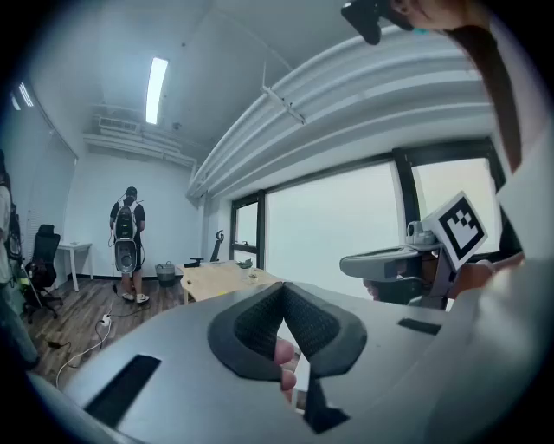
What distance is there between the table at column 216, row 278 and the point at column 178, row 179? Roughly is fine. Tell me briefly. Close to 3.0 m.
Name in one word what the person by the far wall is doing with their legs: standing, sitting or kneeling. Standing
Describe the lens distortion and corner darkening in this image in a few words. Strong fisheye distortion, dark corners
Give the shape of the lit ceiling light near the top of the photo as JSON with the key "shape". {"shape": "long rectangle"}
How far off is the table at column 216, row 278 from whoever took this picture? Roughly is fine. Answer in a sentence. It's roughly 1.0 m from the lens.
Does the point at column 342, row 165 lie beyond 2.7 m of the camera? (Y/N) N.
